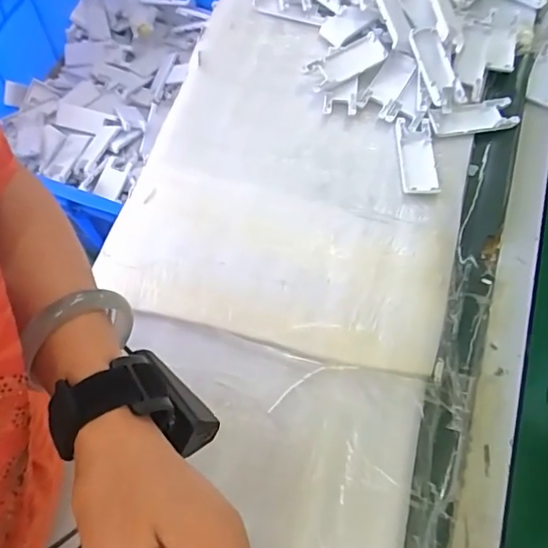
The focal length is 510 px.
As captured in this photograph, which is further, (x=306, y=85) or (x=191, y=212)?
(x=306, y=85)

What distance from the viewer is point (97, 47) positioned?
928 millimetres

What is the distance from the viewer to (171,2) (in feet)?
3.06

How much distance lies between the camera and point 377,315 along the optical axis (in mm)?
512

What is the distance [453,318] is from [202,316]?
0.26 meters

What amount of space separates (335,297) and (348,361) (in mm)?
66

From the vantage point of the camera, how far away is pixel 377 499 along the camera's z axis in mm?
452

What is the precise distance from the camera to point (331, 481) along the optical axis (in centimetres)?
45.8

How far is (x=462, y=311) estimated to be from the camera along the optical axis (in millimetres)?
533

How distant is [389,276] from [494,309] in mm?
118

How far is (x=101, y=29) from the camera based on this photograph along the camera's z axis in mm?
937

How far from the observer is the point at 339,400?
1.588ft

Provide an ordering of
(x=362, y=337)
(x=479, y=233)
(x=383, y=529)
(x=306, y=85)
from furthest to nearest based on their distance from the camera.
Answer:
(x=306, y=85) > (x=479, y=233) > (x=362, y=337) > (x=383, y=529)

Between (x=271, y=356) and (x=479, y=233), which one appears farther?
(x=479, y=233)

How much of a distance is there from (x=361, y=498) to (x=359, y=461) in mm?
31

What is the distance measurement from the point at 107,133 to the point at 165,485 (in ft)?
2.36

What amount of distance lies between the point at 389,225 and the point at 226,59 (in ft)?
1.00

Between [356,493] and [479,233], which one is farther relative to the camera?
[479,233]

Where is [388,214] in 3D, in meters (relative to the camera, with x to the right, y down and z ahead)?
(0.128, -0.067, 0.565)

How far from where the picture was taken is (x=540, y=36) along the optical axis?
691mm

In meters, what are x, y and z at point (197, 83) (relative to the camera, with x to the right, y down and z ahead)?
(-0.095, -0.237, 0.631)

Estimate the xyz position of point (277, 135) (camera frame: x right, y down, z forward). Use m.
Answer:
(0.004, -0.166, 0.605)

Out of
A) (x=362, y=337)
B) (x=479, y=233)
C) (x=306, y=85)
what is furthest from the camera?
(x=306, y=85)
